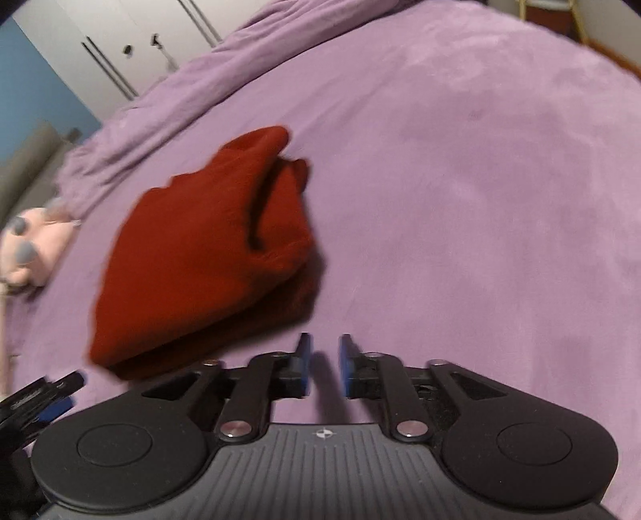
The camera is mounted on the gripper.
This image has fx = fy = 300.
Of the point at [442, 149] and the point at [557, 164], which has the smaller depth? The point at [557, 164]
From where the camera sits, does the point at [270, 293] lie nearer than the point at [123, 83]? Yes
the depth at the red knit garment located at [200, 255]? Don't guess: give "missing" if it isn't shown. 203 mm
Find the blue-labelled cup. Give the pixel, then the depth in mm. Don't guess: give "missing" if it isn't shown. missing
